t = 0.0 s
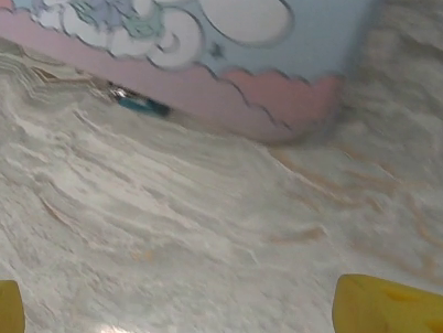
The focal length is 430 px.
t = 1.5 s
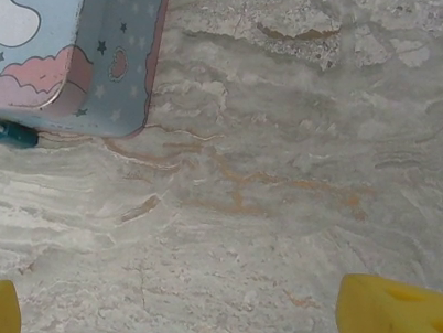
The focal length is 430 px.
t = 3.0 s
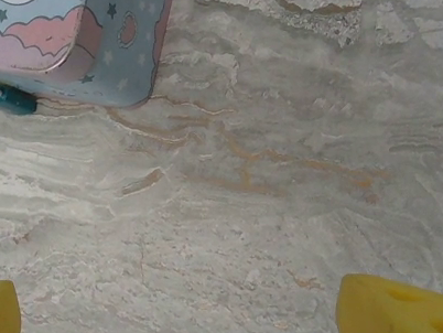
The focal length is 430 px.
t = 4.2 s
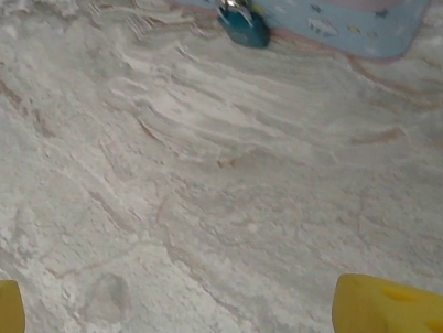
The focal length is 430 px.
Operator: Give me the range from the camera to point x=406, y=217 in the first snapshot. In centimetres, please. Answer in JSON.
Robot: {"result_cm": 19.2}
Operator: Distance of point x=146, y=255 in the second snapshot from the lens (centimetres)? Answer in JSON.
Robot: {"result_cm": 22.2}
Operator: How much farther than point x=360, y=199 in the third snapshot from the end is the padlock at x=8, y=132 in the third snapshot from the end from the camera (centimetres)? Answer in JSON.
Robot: {"result_cm": 3.7}
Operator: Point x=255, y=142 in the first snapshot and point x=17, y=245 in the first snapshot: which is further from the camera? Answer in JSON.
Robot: {"result": "point x=17, y=245 in the first snapshot"}
